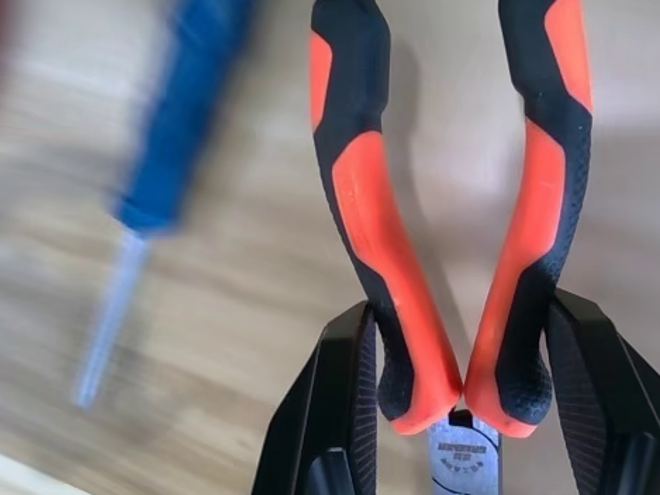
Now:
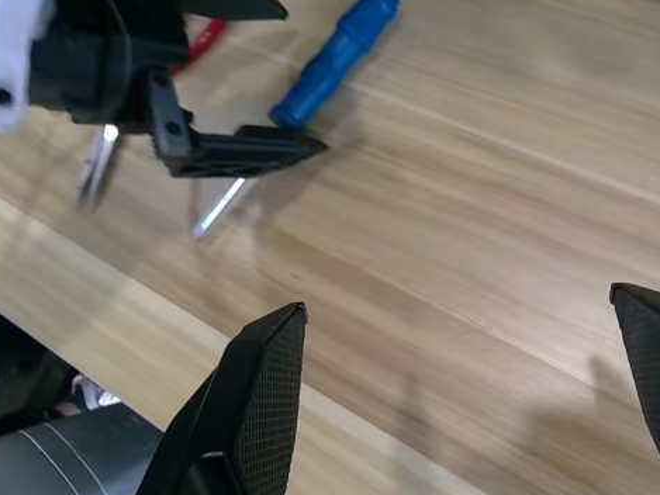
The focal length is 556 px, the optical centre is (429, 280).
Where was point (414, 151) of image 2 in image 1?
hidden
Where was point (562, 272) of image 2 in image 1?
hidden
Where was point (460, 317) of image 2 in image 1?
hidden
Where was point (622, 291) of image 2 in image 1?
on the gripper
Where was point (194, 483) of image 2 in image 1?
on the gripper
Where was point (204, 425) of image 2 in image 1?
on the gripper
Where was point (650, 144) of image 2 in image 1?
out of view
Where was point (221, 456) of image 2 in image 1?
on the gripper
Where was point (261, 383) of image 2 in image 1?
on the gripper
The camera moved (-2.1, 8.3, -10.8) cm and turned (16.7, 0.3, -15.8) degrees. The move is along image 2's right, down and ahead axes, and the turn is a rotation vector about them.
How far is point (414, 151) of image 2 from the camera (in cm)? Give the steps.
In image 1: hidden, so can't triangulate
Estimated depth ≈ 28.8 cm
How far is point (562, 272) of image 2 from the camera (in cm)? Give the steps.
In image 1: hidden, so can't triangulate
Estimated depth ≈ 25.7 cm
